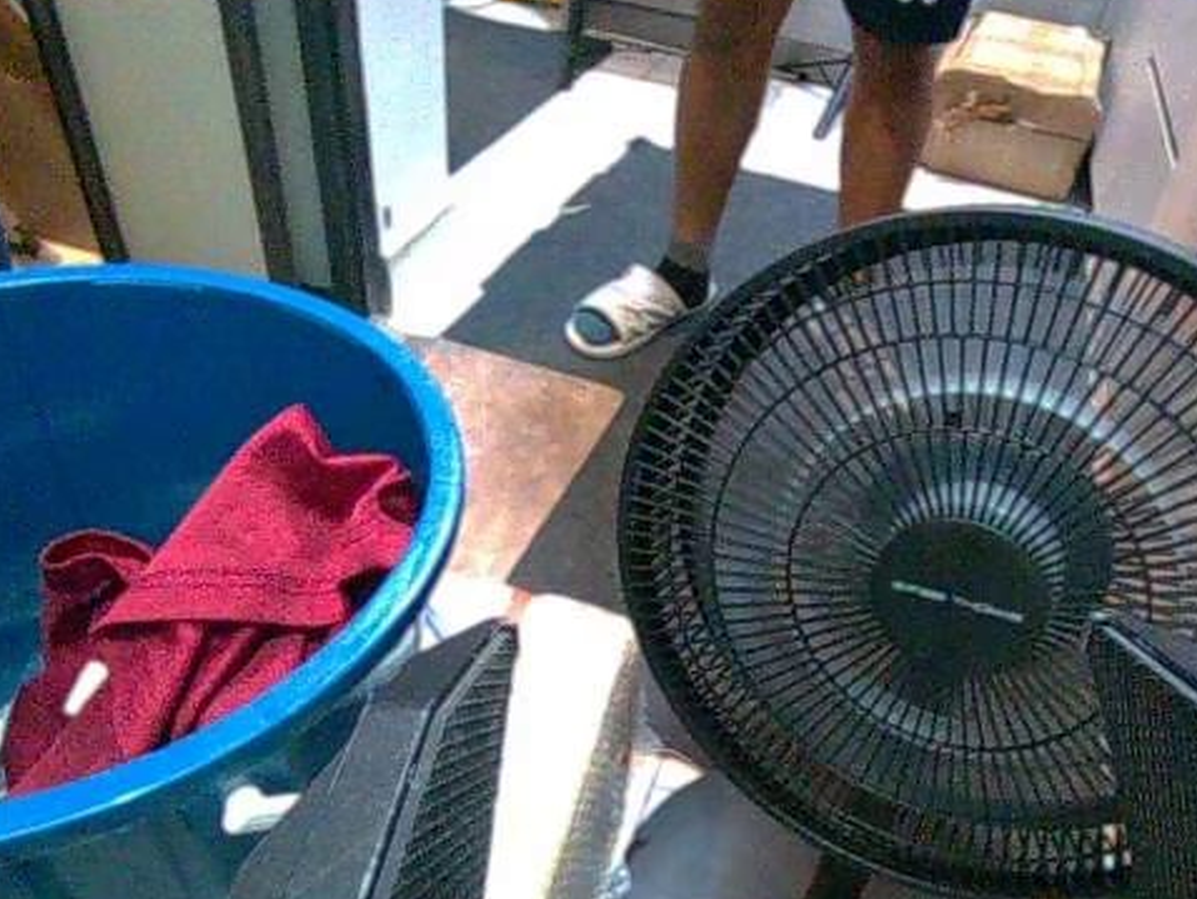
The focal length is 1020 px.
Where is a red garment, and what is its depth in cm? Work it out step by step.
Position in the image: (199, 622)
Endpoints: (20, 697), (407, 475)
Size in the image = √((407 − 20)² + (697 − 475)²) = 446 px
Real size ≈ 18.8 cm
Distance = focal length × real size ÷ size in the image = 1020 × 18.8 ÷ 446 = 43.0 cm
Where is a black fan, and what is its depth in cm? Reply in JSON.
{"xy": [960, 434], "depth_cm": 44.0}
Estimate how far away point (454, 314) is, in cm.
144.9
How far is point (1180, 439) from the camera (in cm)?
40.9
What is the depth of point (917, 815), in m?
0.521
